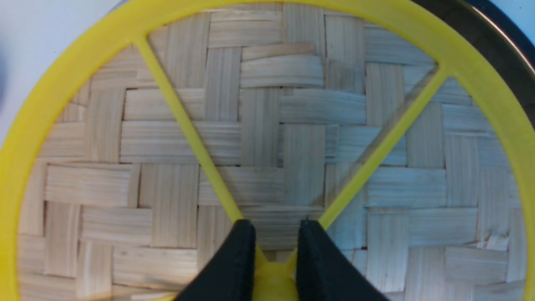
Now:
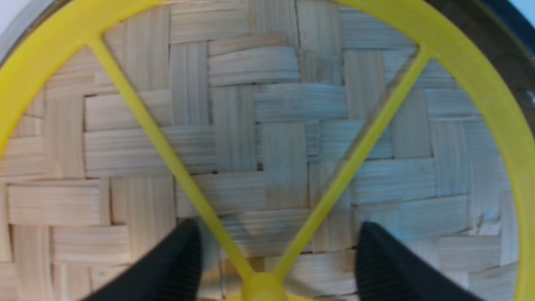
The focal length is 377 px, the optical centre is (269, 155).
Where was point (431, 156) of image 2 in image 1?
[444, 168]
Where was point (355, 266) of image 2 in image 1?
on the gripper
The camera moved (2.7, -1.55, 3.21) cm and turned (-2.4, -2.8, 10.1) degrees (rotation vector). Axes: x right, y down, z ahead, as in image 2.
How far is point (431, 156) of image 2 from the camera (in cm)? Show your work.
Same point in image 1: (444, 168)
Lens distortion: small
Without the rotation = (444, 168) rotated by (2.4, 2.8, -10.1) degrees = (465, 119)
Parallax in y = 119 - 156 = -37 px
Pixels from centre = 119 - 155 = -36 px
Depth = (focal length * move down - pixels from centre * move ahead) / parallax = (377 * (-1.55) - (-36) * 3.21) / (-37) = (-584.35 - (-115.56)) / (-37) = -468.79 / (-37) = 12.7 cm
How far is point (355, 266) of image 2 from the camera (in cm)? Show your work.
Same point in image 1: it moves with the camera, so can't triangulate
Depth by eye ≈ 11.4 cm
